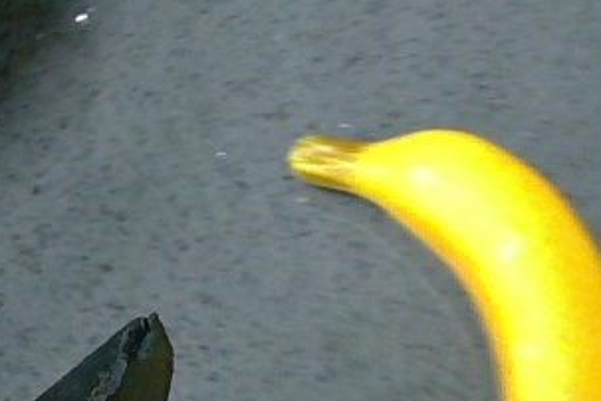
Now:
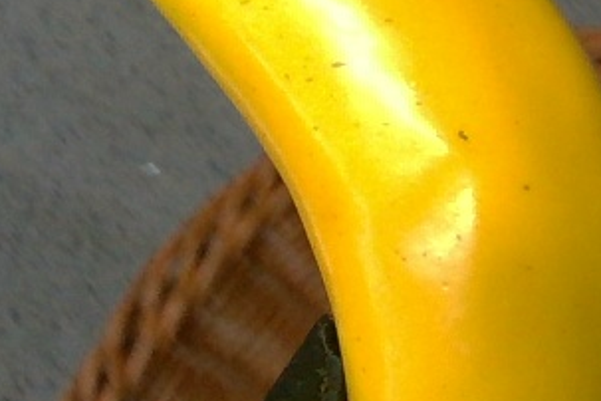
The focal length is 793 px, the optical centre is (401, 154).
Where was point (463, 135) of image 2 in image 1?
moved
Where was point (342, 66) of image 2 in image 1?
moved
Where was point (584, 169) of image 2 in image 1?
moved
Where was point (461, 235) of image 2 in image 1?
moved
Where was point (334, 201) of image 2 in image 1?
moved
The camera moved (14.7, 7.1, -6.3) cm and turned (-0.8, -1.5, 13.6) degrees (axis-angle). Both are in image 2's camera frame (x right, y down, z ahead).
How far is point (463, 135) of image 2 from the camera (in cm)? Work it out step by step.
In image 1: it moved, so can't triangulate
Depth by eye ≈ 7.4 cm
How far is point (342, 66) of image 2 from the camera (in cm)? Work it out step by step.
In image 1: it moved, so can't triangulate
Depth by eye ≈ 7.8 cm
